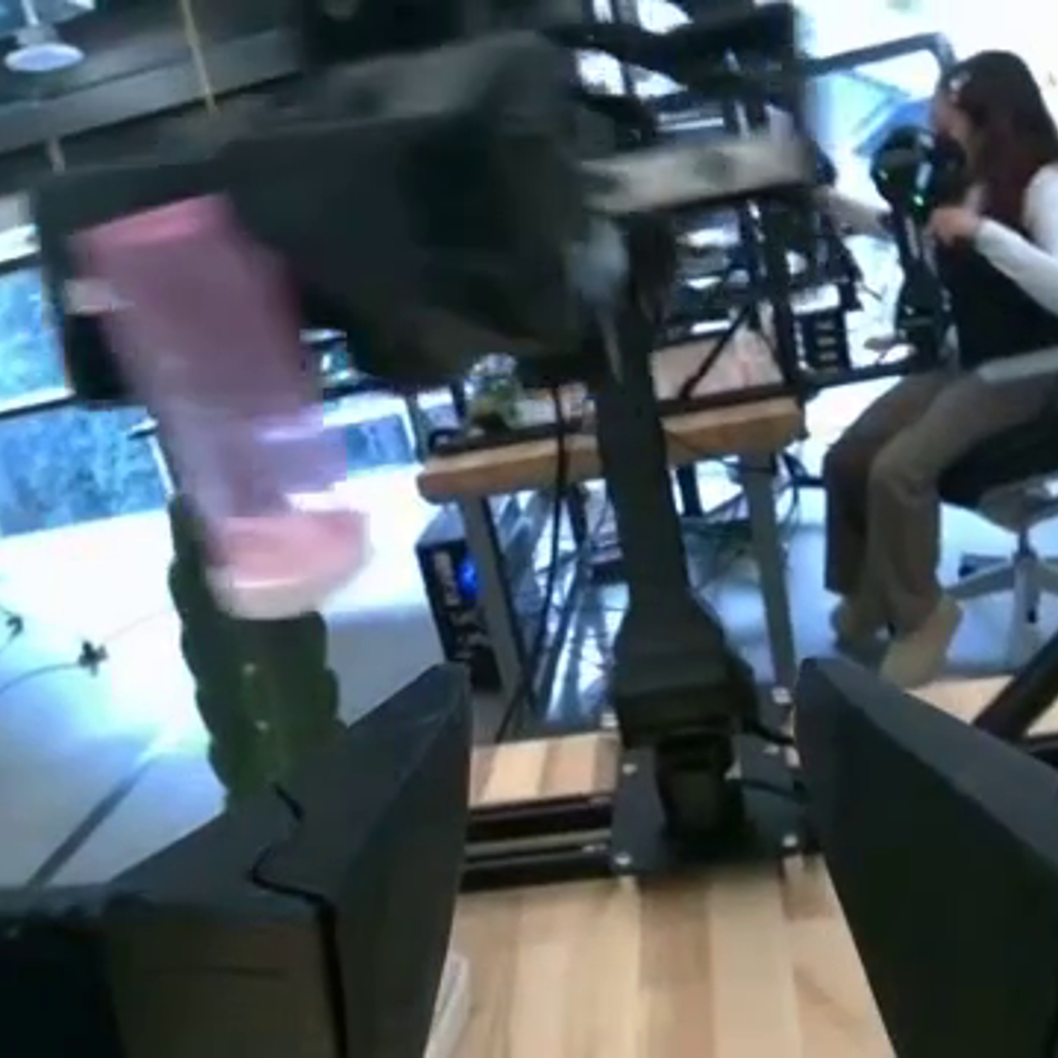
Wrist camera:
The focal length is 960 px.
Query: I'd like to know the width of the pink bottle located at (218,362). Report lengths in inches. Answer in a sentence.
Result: For the pink bottle located at (218,362), the width is 0.9 in.
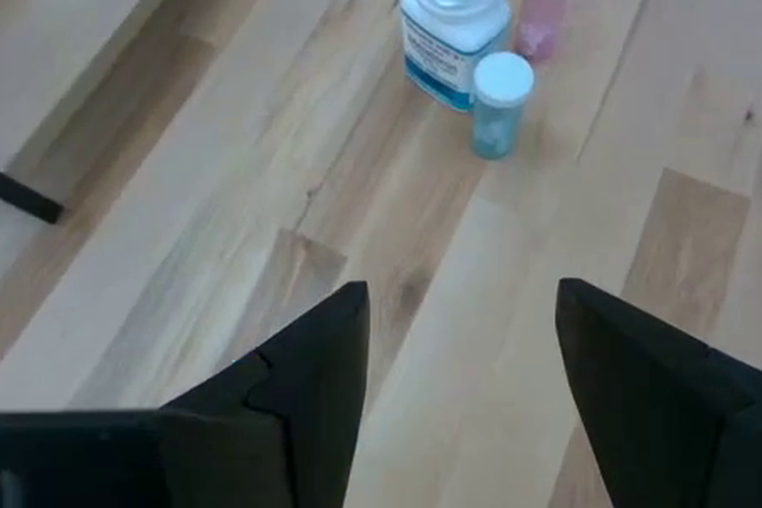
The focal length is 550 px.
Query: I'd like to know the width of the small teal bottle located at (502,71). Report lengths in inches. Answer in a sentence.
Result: For the small teal bottle located at (502,71), the width is 0.9 in.
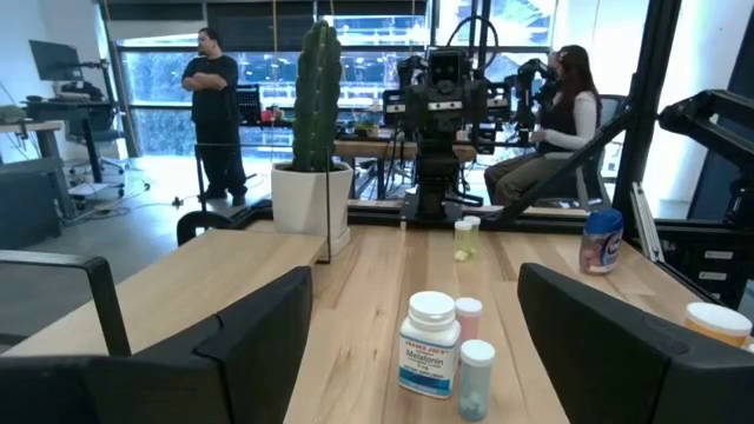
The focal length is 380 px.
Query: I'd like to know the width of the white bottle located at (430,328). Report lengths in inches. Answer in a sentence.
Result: For the white bottle located at (430,328), the width is 2.0 in.
